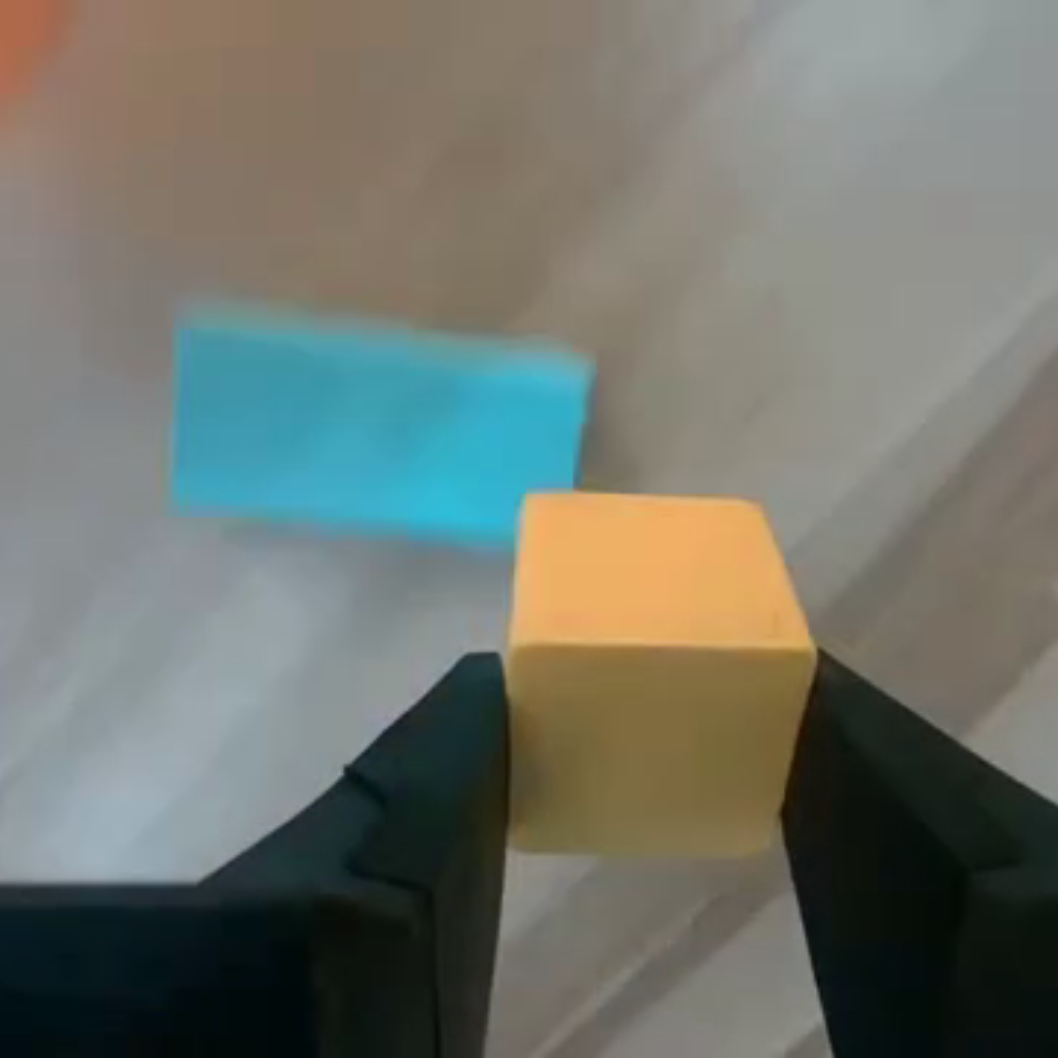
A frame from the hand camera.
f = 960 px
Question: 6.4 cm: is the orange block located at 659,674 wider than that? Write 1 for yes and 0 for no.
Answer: 0

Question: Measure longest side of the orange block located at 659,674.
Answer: 4.1 cm.

